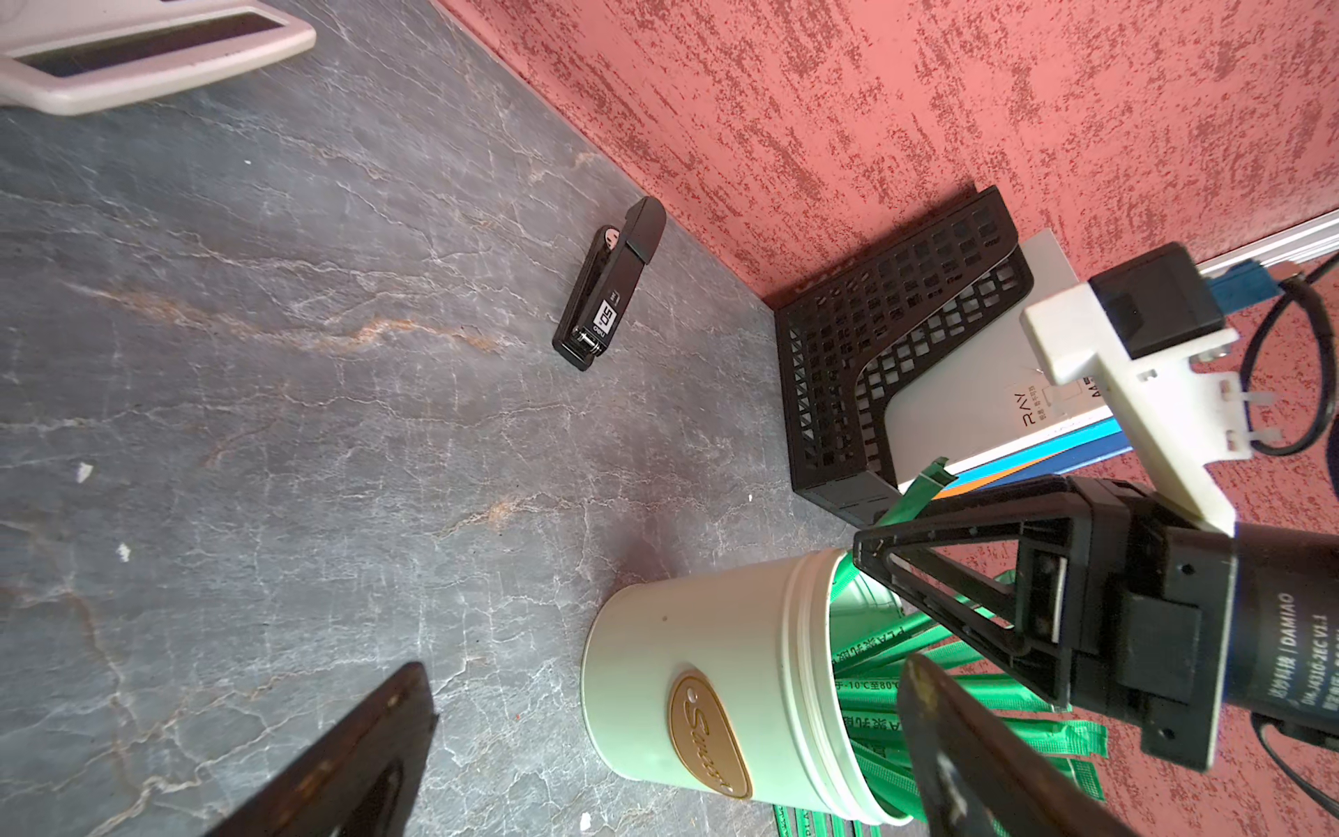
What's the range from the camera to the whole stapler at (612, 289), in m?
0.343 metres
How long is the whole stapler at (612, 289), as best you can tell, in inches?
5.7 inches
